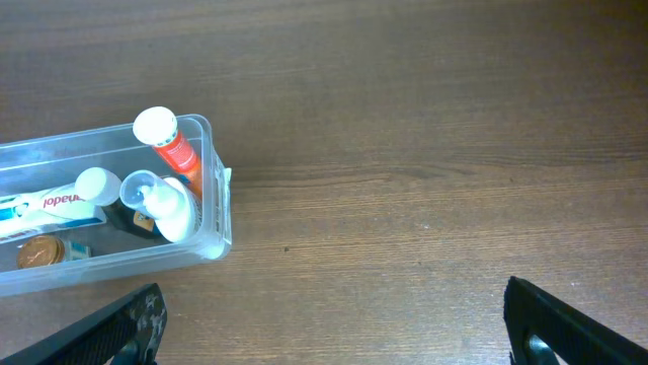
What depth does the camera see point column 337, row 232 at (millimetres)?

Around 368 mm.

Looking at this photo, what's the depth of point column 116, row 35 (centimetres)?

It's roughly 51.6 cm from the lens.

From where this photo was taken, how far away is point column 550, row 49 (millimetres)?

Around 459 mm.

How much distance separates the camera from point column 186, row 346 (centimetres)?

About 32.9 cm from the camera.

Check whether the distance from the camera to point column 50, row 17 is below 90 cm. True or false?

true

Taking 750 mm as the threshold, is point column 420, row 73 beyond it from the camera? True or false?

false

